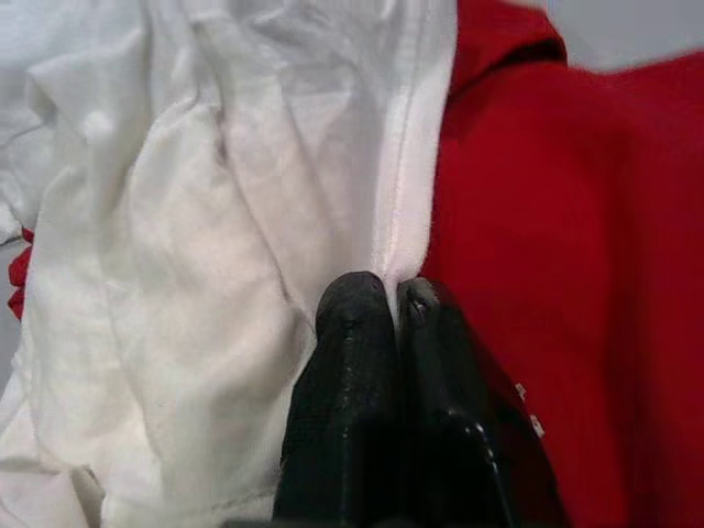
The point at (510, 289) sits 11 cm from the camera.
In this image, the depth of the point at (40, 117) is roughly 13 cm.
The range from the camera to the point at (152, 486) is 9 cm.
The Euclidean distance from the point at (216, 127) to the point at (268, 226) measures 3 cm.
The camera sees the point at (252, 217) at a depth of 10 cm.
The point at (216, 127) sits 11 cm from the camera.
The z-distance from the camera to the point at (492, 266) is 11 cm.
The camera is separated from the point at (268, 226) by 10 cm.
